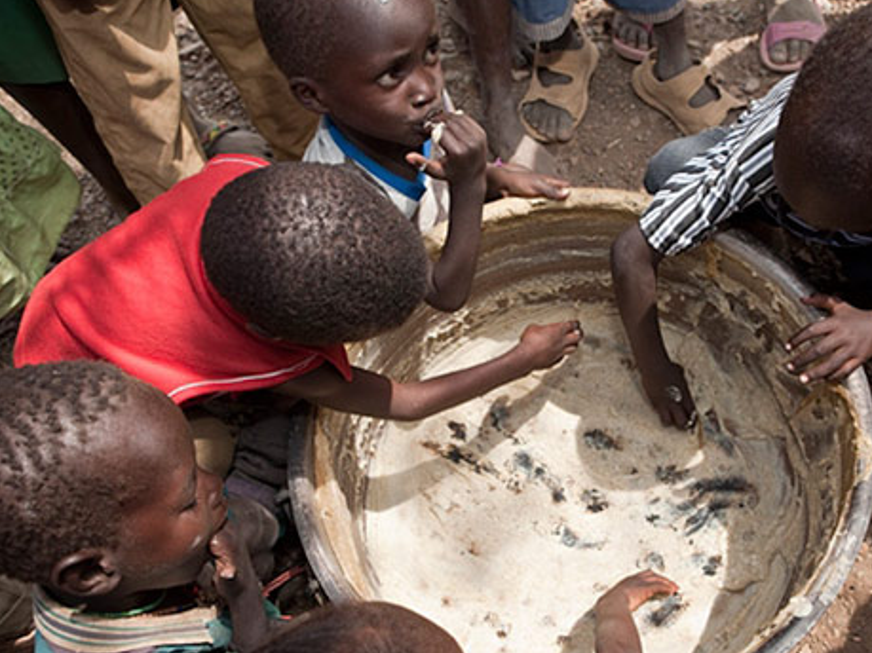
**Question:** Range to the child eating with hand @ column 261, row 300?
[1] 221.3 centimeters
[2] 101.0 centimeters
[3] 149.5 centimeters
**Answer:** 2

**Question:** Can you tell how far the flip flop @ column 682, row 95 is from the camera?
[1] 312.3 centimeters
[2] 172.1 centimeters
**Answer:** 2

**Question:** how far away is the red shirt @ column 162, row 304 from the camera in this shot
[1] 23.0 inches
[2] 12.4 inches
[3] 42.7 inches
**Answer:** 3

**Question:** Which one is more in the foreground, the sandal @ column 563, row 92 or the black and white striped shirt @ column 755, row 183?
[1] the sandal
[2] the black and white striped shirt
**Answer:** 2

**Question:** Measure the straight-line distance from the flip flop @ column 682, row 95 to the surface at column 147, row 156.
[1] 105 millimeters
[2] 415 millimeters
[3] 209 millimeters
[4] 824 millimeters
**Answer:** 4

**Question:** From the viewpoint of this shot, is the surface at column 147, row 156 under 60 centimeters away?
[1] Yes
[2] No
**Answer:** 2

